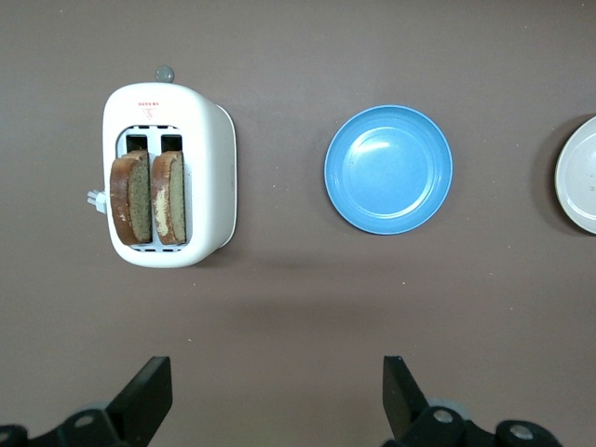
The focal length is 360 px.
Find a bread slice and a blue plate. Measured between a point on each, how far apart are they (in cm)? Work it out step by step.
Bread slice: at (128, 176), depth ≈ 37.8 cm
Blue plate: at (387, 162), depth ≈ 56.6 cm
Offset in the image plane ≈ 32.1 cm
Depth offset = 56.6 - 37.8 = 18.8 cm
Total distance = sqrt(offset in the image plane^2 + depth offset^2) = sqrt(32.1^2 + 18.8^2) = 37.2 cm
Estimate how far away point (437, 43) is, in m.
0.547
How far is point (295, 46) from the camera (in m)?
0.550
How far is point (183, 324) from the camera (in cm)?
61.8
